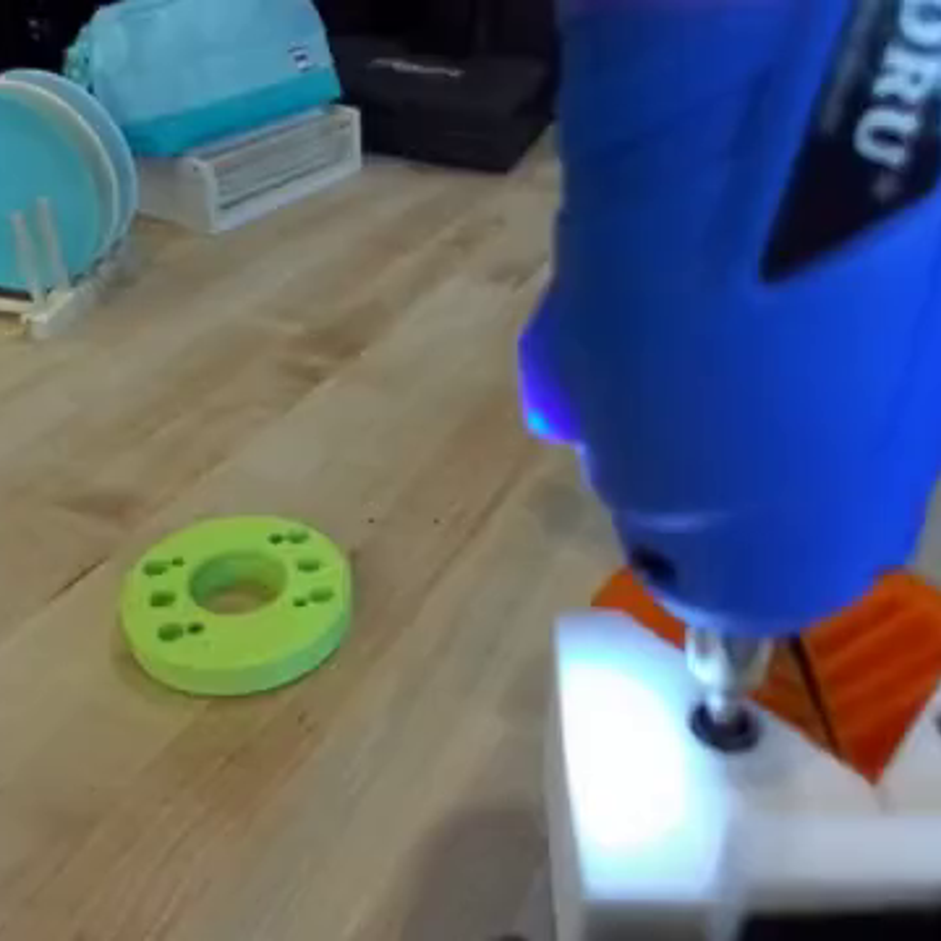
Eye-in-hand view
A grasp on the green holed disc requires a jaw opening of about 9 cm.
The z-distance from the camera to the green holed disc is 41 cm.
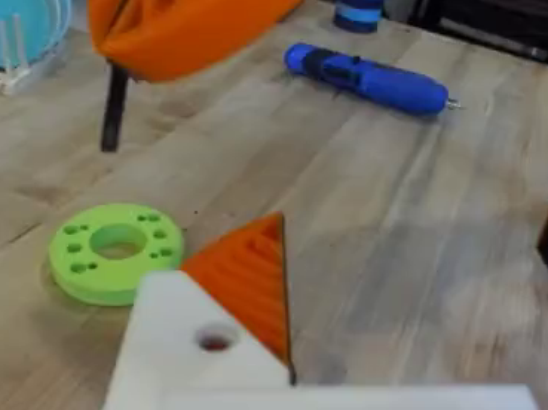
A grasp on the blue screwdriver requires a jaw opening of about 4 cm.
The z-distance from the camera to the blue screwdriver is 65 cm.
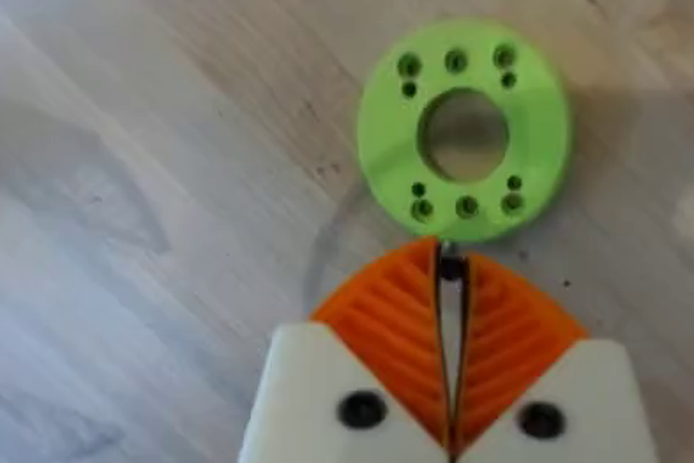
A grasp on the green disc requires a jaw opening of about 9 cm.
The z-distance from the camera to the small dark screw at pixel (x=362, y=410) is 15 cm.
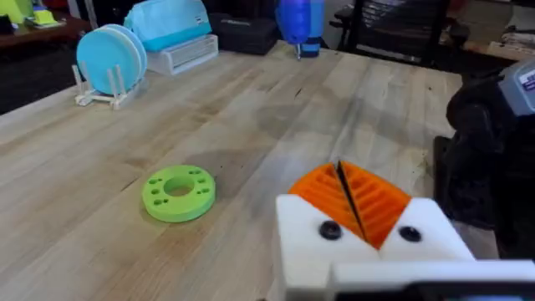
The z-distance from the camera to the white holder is 59 cm.
